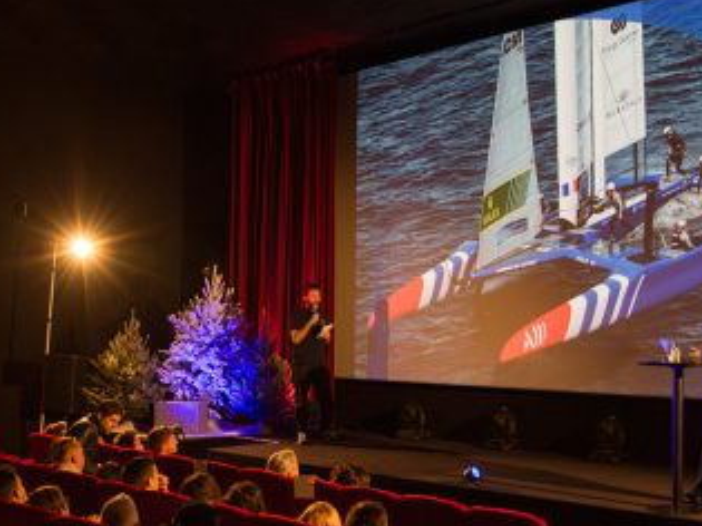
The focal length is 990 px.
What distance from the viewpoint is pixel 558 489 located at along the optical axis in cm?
633

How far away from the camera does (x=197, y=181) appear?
40.9 feet

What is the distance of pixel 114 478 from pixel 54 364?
5.00m

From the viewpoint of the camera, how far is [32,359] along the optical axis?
1085cm

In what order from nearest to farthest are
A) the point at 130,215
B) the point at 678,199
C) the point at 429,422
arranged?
the point at 678,199, the point at 429,422, the point at 130,215

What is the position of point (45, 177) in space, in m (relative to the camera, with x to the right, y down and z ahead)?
(-3.31, -0.92, 11.20)

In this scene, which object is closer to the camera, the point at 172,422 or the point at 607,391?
the point at 607,391

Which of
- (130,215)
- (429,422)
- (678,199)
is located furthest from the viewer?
(130,215)

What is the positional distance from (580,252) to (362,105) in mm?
3445

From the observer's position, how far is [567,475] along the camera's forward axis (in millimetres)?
6973

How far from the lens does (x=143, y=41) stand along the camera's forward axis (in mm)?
10530

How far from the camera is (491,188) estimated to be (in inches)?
364

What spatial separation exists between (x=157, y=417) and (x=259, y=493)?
5819 millimetres

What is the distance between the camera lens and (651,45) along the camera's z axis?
801 cm

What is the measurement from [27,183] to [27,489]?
6331mm

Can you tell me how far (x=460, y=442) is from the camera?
9.27 meters

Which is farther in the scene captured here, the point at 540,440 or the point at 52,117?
the point at 52,117

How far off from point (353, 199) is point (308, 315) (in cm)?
153

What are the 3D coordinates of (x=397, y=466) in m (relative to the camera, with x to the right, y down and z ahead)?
(0.36, 1.58, 7.58)

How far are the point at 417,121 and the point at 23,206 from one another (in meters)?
4.27

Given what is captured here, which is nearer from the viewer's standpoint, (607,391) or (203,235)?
(607,391)

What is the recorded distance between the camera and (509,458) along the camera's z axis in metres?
8.11

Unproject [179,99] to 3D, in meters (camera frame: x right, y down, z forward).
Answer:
(-2.10, -2.01, 12.61)
